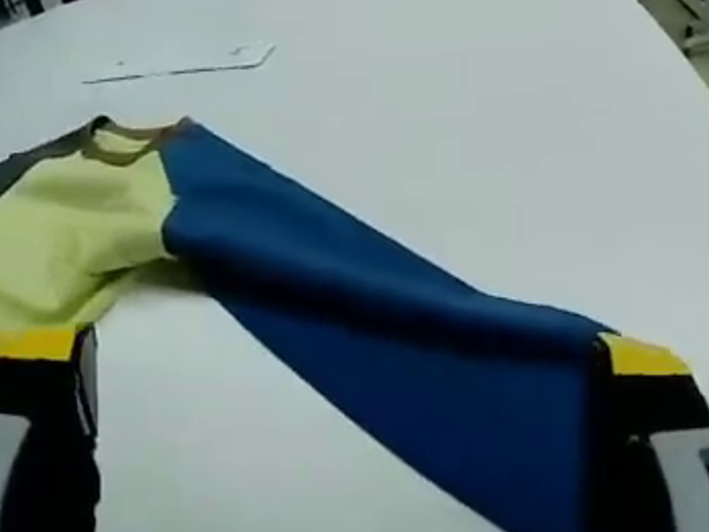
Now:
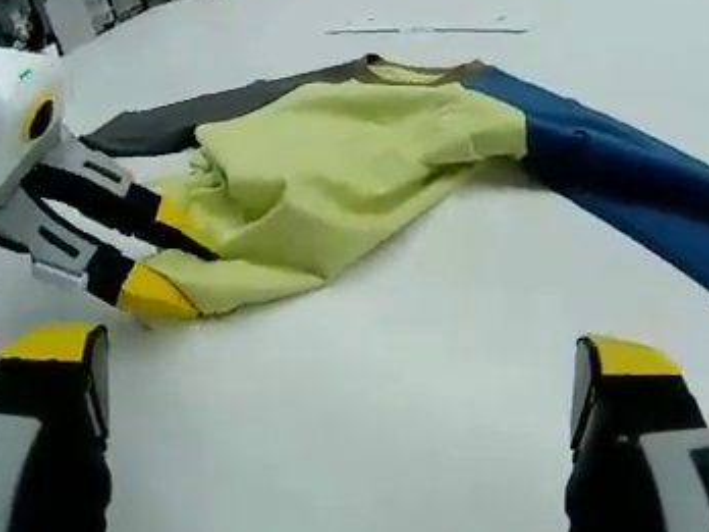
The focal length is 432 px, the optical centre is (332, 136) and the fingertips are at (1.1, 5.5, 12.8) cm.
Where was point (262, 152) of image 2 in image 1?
out of view
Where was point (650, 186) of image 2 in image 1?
[302, 292]
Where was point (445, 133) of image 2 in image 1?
[102, 238]
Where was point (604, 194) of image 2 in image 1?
[253, 300]
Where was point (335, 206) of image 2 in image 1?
[19, 322]
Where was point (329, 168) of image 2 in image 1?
[12, 280]
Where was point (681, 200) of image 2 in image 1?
[340, 307]
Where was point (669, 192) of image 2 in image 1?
[324, 299]
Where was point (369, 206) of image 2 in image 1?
[49, 320]
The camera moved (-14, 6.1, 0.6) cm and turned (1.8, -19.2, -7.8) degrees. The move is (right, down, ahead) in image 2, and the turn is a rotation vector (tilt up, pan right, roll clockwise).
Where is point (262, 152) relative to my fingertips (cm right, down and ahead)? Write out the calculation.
Same point in image 1: out of view, so can't triangulate
Depth ≈ 29.3 cm
Right of the camera = (x - centre x) * depth / focal length = (262 - 332) * 29.3 / 432 = -4.7 cm
Down from the camera = (y - centre y) * depth / focal length = (152 - 136) * 29.3 / 432 = 1.1 cm
From the fingertips = (right, down, depth) - fingertips = (-4.7, 1.1, 29.3) - (1.1, 5.5, 12.8) = (-5.8, -4.4, 16.5) cm
If I closed now, would that point be between the fingertips? no
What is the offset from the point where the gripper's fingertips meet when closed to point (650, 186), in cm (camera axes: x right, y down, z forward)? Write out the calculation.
Same point in image 1: (302, 292)
Lens distortion: too large to triangulate
Depth ≈ 19.5 cm
Right of the camera ≈ 18.1 cm
Down from the camera ≈ 2.8 cm
From the fingertips = (right, down, depth) - fingertips = (18.1, 2.8, 19.5) - (1.1, 5.5, 12.8) = (17.0, -2.7, 6.7) cm
If I closed now, would that point be between the fingertips? no
